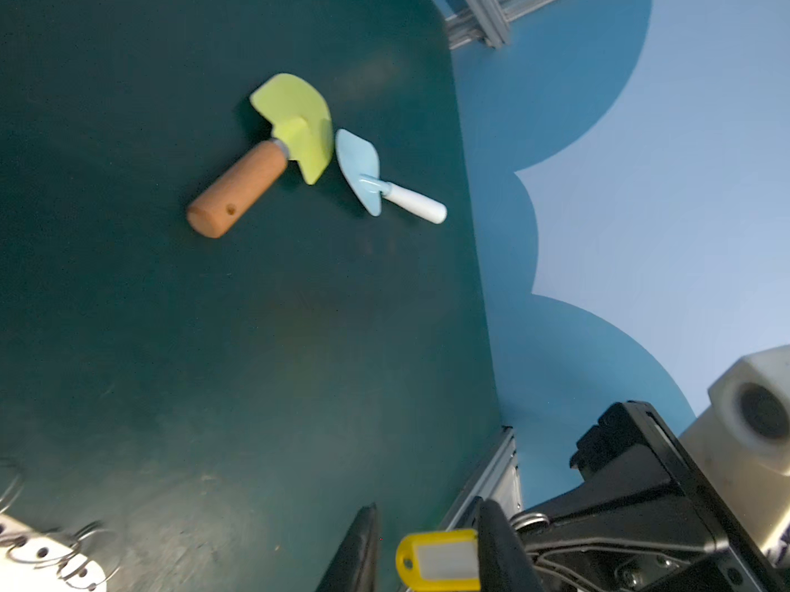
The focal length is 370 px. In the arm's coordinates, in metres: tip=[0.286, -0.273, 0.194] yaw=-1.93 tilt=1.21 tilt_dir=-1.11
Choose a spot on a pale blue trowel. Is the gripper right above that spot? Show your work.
Pale blue trowel: pixel (356, 153)
Where the gripper would land: (90, 479)
Offset right in the image: about 0.146 m
Offset up in the image: about 0.255 m
Image right, in the arm's axes = (cos(yaw), sin(yaw)) = (cos(-1.93), sin(-1.93)) = (-0.352, -0.936)
Image up, in the arm's axes = (-sin(yaw), cos(yaw)) = (0.936, -0.352)
Move = offset right * image right + offset up * image up = 0.146 * (-0.352, -0.936) + 0.255 * (0.936, -0.352) = (0.187, -0.226) m
New position = tip + move = (0.286, -0.273) + (0.187, -0.226) = (0.473, -0.499) m
Length of the move = sqrt(0.187^2 + (-0.226)^2) = 0.293 m
Lined up (within 0.02 m)? 0.293 >= 0.02, so no
